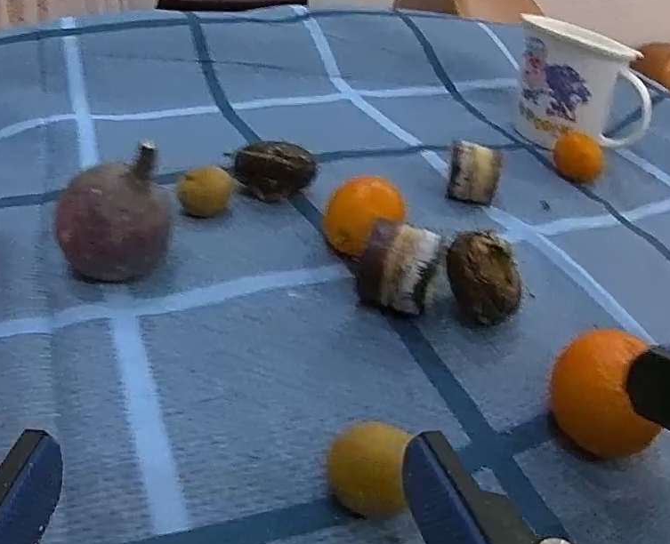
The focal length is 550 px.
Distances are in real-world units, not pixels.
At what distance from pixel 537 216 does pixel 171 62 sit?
295 millimetres

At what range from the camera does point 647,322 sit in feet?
0.790

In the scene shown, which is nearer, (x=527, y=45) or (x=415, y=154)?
(x=415, y=154)

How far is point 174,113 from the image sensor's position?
1.210 ft

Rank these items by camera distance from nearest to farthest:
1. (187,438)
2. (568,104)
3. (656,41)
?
1. (187,438)
2. (568,104)
3. (656,41)

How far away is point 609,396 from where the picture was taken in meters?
0.158

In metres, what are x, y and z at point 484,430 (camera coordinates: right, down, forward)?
(0.053, 0.053, 0.179)

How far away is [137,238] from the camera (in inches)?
7.87

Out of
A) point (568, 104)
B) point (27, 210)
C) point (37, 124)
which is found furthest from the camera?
point (568, 104)

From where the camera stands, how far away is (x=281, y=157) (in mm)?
272

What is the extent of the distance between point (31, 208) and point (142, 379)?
141 mm

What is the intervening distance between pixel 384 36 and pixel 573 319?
0.341 m

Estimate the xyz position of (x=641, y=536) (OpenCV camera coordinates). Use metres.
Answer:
(0.107, 0.084, 0.147)

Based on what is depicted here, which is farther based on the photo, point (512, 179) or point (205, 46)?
point (205, 46)

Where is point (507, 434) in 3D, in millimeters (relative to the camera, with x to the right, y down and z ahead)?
(62, 55, 179)

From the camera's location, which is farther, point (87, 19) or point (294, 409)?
point (87, 19)

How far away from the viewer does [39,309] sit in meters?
0.195

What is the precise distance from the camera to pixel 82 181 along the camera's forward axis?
19.7cm

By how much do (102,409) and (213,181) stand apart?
0.132m

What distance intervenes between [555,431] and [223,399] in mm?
119

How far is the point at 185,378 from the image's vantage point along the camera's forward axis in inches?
7.04

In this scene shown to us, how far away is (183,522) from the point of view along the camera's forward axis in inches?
5.33
